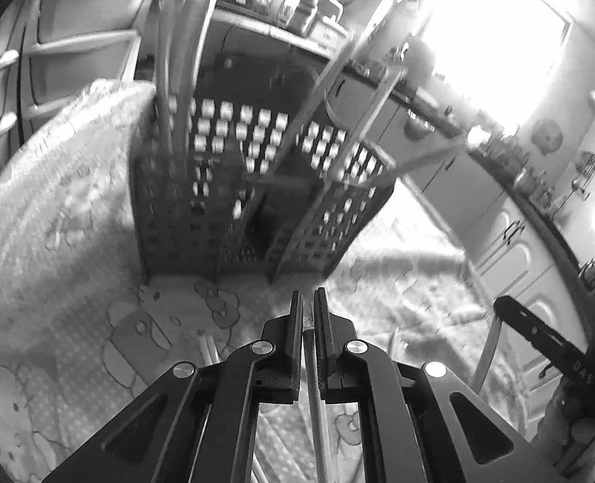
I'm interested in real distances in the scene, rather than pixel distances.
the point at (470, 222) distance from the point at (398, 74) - 151 cm
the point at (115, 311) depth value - 14 cm
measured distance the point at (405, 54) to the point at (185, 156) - 188 cm
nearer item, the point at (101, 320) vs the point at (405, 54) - The point at (101, 320)
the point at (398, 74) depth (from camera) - 19 cm
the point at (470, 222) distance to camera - 132 cm
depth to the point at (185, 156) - 11 cm
